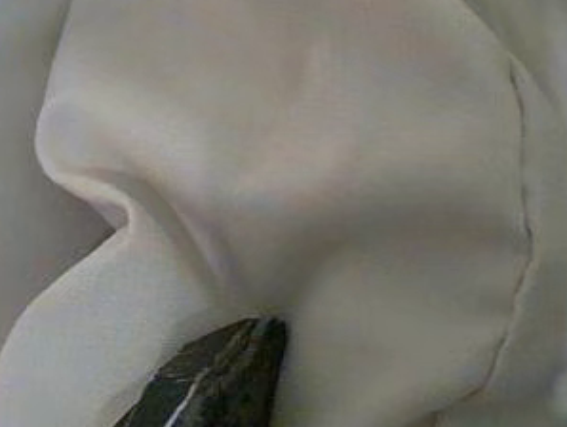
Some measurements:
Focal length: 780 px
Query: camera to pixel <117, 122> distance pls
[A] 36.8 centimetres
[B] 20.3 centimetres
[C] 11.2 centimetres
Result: C
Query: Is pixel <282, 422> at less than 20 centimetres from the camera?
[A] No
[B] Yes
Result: B
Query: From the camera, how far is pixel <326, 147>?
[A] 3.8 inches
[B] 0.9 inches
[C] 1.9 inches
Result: A
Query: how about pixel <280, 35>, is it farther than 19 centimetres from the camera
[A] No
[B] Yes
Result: A
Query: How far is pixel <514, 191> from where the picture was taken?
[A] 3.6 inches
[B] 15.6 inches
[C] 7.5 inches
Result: A
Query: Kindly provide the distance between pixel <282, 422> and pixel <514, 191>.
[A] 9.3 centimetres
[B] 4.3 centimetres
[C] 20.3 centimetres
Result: B
